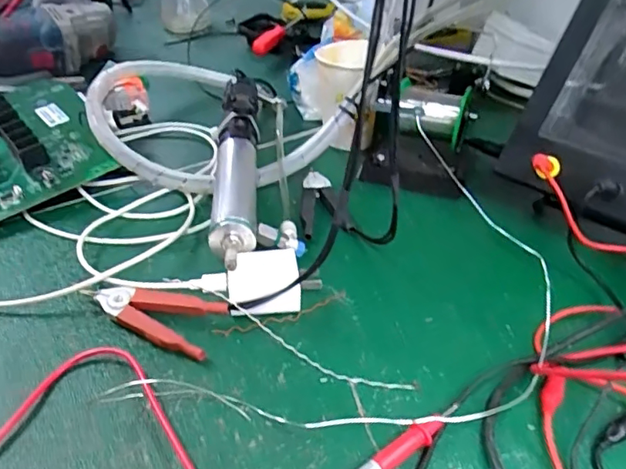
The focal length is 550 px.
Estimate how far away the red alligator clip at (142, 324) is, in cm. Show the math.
Edges: (94, 295), (228, 312)
Physical span ≈ 8.6 cm
Span in pixels = √((228 − 94)² + (312 − 295)²) = 135 px
Distance from the camera = focal length × physical span ÷ span in pixels = 550 × 8.6 ÷ 135 = 35.0 cm
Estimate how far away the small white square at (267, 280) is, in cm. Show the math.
Edges: (226, 284), (300, 284)
Physical span ≈ 4.9 cm
Span in pixels = 300 − 226 = 74 px
Distance from the camera = focal length × physical span ÷ span in pixels = 550 × 4.9 ÷ 74 = 36.4 cm
